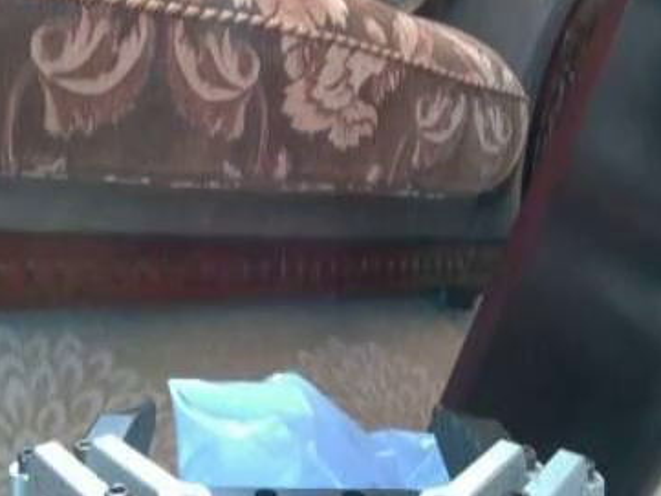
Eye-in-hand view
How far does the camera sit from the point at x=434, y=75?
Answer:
39 inches or so.
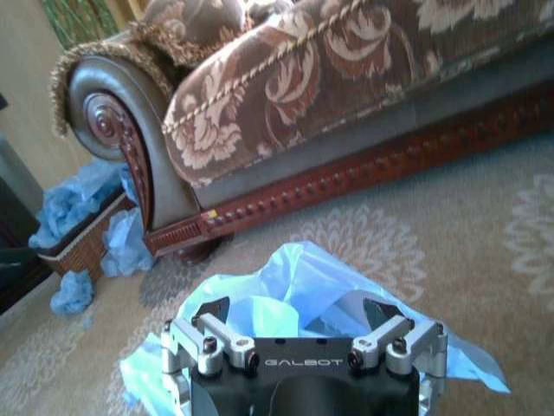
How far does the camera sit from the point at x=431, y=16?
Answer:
21 inches or so.
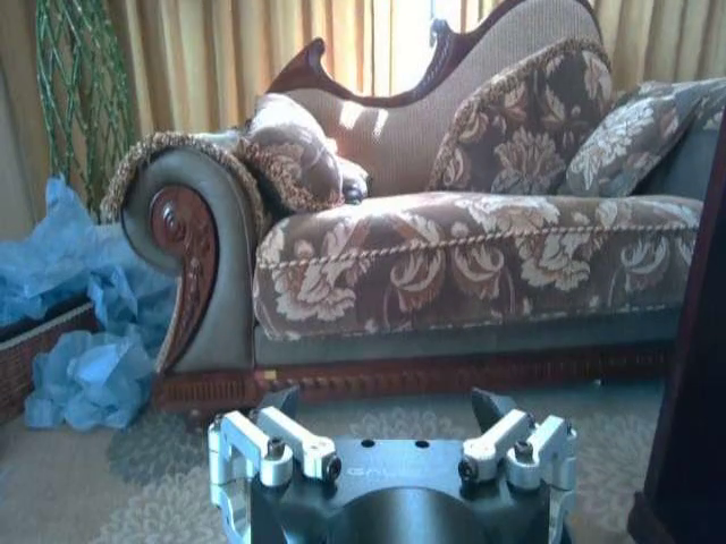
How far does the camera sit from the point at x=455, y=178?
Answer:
58 inches or so.
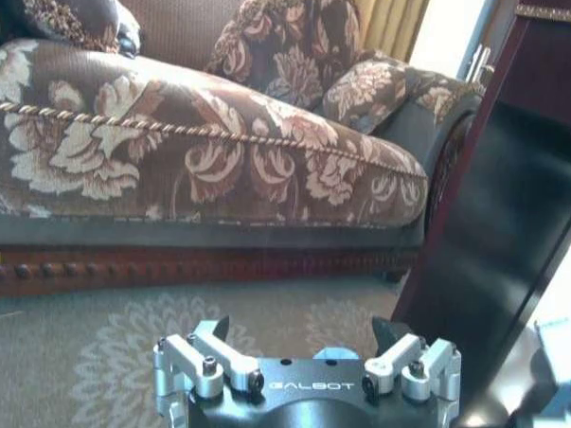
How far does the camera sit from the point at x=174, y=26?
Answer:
51 inches or so.
